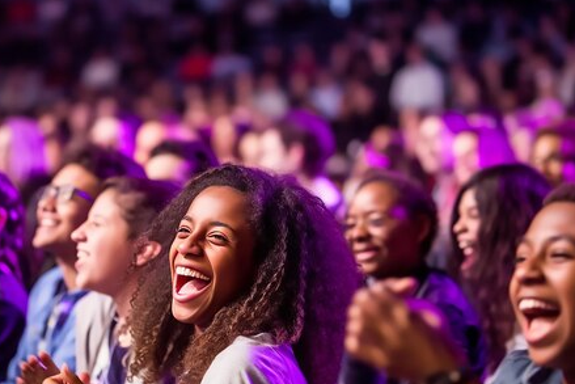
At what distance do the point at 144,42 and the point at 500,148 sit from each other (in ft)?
30.5

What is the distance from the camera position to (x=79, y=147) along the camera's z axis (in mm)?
4267

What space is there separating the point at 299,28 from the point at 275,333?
38.9 feet

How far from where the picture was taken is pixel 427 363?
1.64 meters

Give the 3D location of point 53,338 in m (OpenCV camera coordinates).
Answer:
(-0.75, 0.47, 3.45)

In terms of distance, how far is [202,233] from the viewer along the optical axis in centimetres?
243

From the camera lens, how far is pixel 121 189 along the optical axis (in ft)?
10.6

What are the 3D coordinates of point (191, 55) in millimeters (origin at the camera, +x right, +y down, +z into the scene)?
(-1169, -1664, 13372)

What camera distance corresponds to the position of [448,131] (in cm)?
722

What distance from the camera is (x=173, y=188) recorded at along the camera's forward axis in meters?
3.35

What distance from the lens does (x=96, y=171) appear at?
12.7 ft

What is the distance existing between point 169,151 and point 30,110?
7504 mm

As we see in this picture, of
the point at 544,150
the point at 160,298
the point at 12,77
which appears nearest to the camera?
the point at 160,298

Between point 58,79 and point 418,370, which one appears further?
point 58,79

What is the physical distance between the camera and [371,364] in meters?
1.70

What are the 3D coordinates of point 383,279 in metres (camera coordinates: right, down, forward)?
(0.31, 0.29, 3.59)

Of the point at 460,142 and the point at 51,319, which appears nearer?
the point at 51,319

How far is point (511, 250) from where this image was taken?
3402mm

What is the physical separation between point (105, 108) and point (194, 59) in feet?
11.9

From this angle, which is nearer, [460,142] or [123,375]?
[123,375]

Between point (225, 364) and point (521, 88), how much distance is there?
8.23m

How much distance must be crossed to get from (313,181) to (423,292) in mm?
2442

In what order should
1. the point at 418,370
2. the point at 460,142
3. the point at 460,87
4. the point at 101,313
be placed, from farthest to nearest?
the point at 460,87, the point at 460,142, the point at 101,313, the point at 418,370
